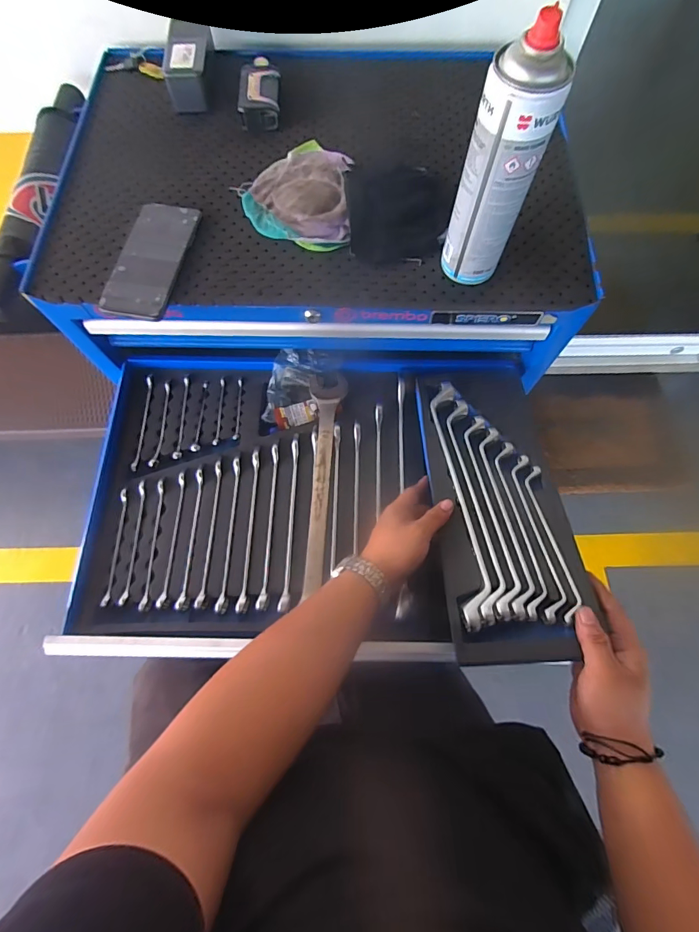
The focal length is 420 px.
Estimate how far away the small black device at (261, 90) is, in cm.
58.0
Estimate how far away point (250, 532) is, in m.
0.553
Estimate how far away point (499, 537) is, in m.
0.480
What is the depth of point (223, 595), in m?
0.549
